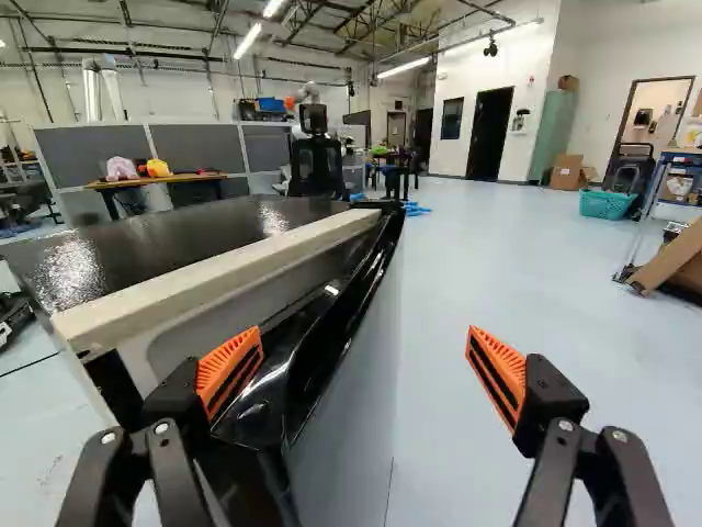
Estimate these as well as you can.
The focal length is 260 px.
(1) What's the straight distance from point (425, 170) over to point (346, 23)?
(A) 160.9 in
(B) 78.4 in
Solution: (A)
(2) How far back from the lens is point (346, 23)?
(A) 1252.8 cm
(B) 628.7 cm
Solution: (B)
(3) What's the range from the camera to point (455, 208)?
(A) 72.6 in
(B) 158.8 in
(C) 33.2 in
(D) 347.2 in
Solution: (B)
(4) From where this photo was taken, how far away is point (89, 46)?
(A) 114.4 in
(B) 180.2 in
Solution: (B)
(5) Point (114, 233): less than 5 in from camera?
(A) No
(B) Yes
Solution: (A)
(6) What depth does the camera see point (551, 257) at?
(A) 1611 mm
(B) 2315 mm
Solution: (B)
